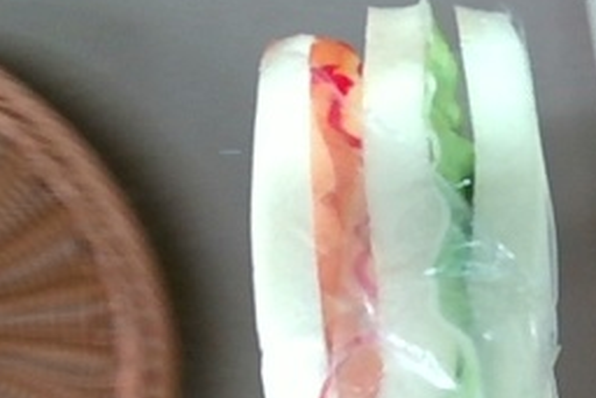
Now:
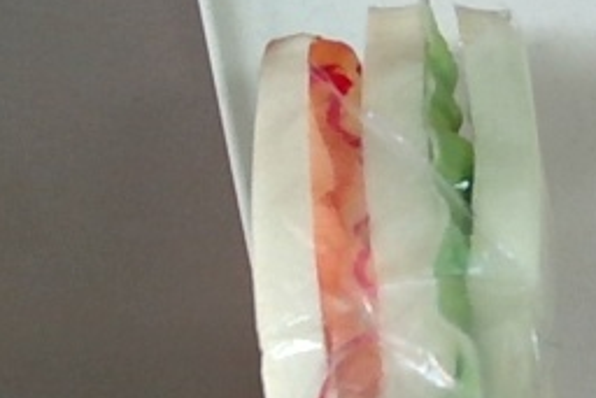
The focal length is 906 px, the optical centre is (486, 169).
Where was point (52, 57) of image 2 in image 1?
hidden
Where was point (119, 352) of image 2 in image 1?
hidden
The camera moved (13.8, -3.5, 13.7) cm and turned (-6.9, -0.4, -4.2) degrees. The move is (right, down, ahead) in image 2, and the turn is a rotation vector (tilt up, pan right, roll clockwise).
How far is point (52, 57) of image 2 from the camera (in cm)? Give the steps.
In image 1: hidden, so can't triangulate
Depth by eye: about 26.4 cm
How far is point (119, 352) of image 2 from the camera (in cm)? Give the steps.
In image 1: hidden, so can't triangulate
Depth by eye: about 28.7 cm
